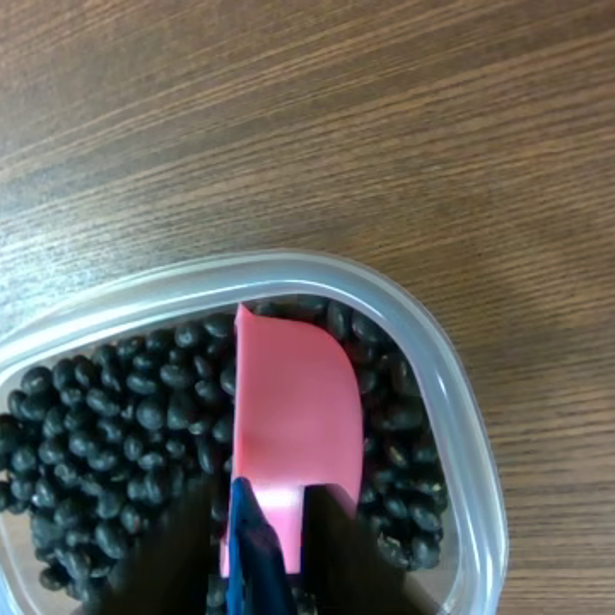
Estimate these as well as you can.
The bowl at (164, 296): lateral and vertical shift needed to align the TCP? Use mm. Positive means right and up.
(-26, 13)

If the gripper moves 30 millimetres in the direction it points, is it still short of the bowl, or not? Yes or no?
Yes.

